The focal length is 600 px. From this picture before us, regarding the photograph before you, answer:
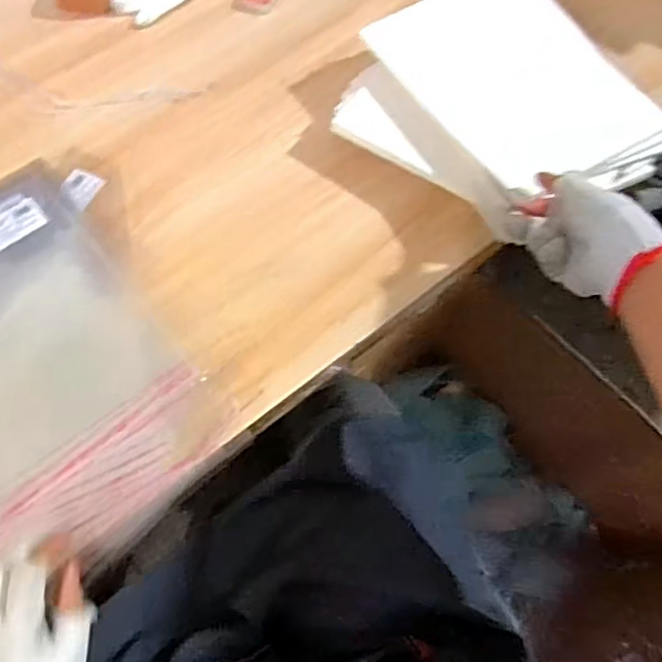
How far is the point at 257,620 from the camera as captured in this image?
567mm

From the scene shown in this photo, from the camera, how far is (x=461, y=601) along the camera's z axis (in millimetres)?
532

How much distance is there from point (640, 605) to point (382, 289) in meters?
0.841

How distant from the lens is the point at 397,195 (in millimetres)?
637

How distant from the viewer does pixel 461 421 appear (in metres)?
1.235

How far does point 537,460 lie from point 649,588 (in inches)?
11.25

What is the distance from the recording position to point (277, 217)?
621mm

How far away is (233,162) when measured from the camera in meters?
0.641

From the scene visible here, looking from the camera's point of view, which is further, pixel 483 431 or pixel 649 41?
pixel 483 431

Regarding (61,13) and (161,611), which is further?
(61,13)

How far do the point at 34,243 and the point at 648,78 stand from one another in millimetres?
676

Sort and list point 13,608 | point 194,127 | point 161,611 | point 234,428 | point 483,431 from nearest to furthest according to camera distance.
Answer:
point 13,608 < point 234,428 < point 161,611 < point 194,127 < point 483,431

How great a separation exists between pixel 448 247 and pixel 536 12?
25.9cm

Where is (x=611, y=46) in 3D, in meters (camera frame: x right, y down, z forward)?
(0.318, -0.327, 0.741)

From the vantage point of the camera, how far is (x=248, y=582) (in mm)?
592

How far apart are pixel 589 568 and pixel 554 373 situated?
0.365 m

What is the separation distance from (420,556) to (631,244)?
0.313 m

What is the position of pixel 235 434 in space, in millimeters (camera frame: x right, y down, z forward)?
(-86, 92, 523)

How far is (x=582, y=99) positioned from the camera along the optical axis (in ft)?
2.043

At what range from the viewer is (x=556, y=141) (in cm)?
63.2

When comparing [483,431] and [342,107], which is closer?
[342,107]

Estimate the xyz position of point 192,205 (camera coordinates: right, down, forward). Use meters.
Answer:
(-0.146, -0.131, 0.615)

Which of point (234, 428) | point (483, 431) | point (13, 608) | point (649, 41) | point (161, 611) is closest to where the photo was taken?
point (13, 608)
